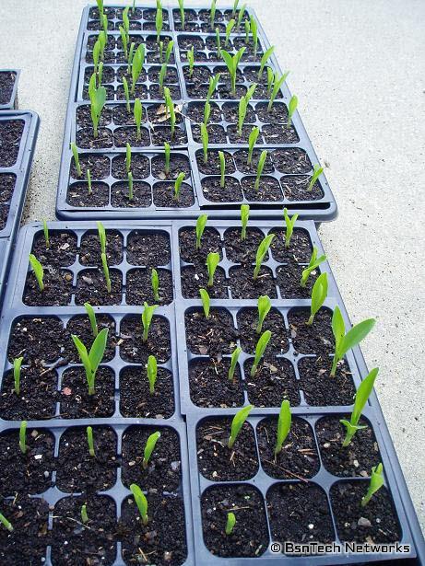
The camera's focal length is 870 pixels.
The depth of the green sprout at (359, 407) is 0.629 meters.
The depth of pixel (393, 403) is 0.764 meters.
The depth of the black plastic seedling tray at (189, 139) is 0.918 meters.
The depth of pixel (209, 383) is 0.691 meters.
The depth of pixel (0, 209) is 0.813 meters.
The depth of pixel (2, 213) is 0.808 meters.
A straight line from the green sprout at (359, 407) to the black plastic seedling tray at (189, 139) would be 0.399 meters long.
